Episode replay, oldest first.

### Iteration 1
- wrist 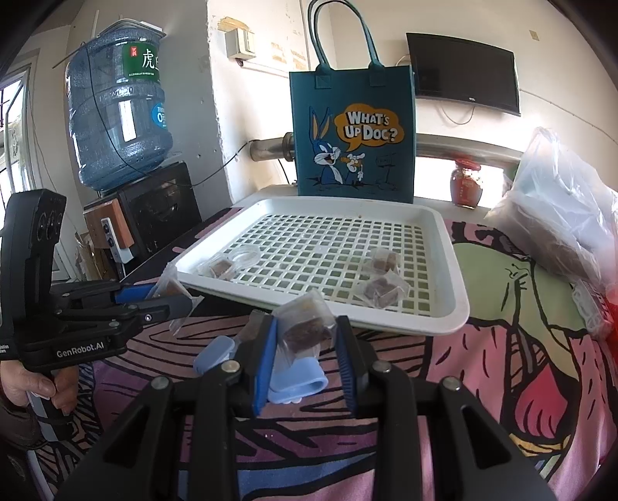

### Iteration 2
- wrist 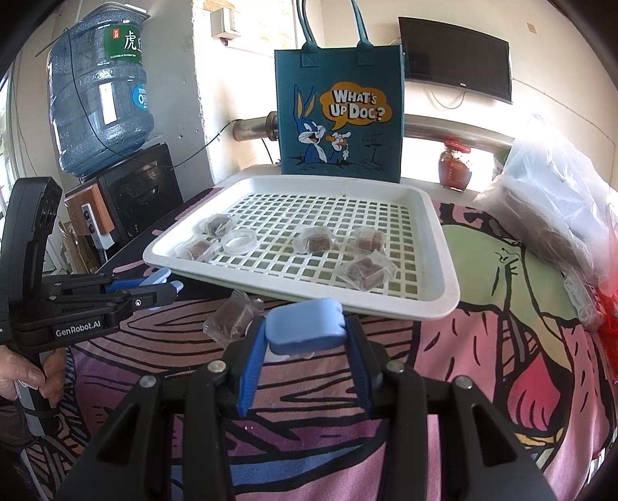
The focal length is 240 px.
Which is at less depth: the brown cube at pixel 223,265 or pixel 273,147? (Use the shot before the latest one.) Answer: the brown cube at pixel 223,265
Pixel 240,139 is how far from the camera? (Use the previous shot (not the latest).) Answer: around 55.4 cm
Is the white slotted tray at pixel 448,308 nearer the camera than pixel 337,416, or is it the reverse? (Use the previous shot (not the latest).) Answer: pixel 337,416
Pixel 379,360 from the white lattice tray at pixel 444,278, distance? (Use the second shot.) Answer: around 12.0 cm
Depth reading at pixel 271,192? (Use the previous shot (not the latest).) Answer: around 59.1 cm
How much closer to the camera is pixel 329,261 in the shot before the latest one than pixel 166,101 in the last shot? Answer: 14.4 cm
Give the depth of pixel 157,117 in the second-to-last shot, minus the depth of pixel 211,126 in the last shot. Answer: -9.6 cm
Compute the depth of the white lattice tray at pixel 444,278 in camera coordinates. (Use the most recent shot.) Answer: around 16.5 cm
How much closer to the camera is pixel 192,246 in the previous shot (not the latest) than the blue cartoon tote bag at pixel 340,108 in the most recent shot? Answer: 10.4 cm
